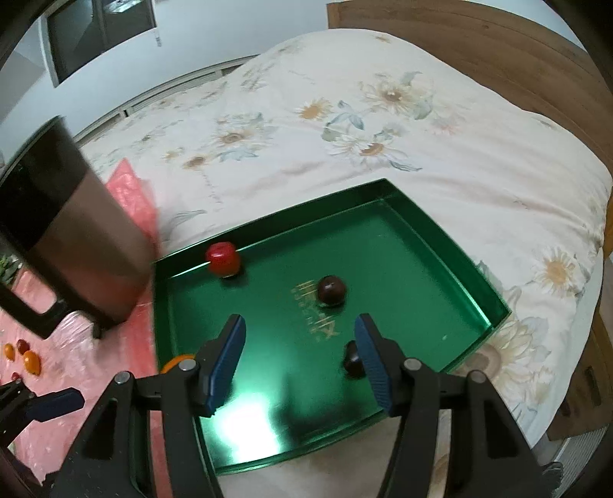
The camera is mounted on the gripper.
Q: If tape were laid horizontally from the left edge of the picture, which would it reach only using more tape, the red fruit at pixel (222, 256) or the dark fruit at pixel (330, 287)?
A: the dark fruit
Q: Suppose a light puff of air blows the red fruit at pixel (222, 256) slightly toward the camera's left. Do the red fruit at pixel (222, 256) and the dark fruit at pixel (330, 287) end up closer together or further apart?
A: further apart
